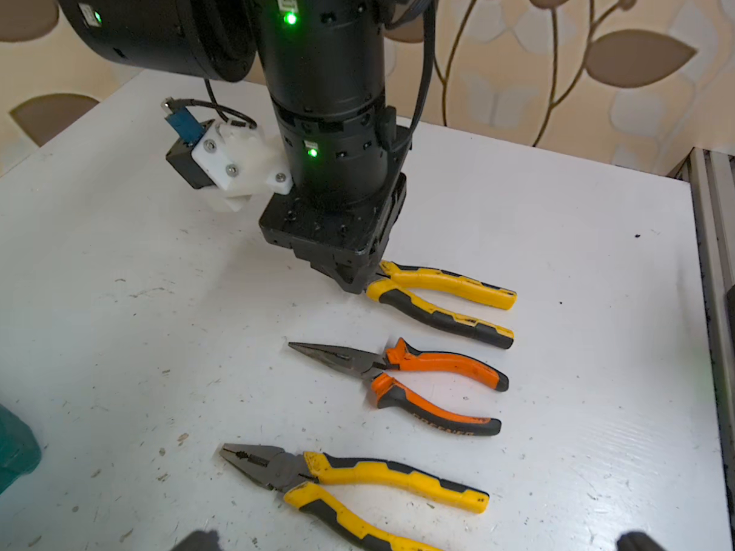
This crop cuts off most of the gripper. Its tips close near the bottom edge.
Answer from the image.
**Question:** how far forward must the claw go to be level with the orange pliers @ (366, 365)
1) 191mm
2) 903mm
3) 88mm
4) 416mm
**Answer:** 1

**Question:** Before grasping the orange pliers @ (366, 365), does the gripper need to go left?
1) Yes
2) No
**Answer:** 1

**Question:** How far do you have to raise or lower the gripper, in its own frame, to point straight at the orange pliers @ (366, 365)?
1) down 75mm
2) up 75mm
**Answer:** 1

